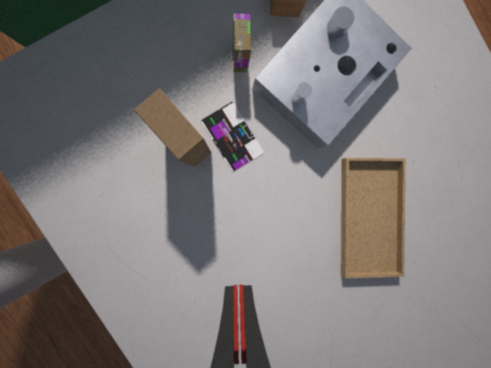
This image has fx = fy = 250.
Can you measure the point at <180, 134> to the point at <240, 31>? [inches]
approx. 6 inches

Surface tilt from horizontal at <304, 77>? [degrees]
approx. 0°

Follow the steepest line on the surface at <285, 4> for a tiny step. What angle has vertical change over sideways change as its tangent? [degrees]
approx. 90°

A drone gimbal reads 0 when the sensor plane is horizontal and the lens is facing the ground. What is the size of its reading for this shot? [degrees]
approx. 4°

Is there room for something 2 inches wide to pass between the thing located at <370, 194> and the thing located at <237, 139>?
yes

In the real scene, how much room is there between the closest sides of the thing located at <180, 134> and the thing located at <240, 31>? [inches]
approx. 4 inches

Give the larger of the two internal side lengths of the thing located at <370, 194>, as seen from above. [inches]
approx. 7 inches

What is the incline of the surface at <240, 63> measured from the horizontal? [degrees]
approx. 90°

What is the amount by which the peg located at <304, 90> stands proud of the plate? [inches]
approx. 1 inch

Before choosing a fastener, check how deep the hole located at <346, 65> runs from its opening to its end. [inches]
approx. 1 inch

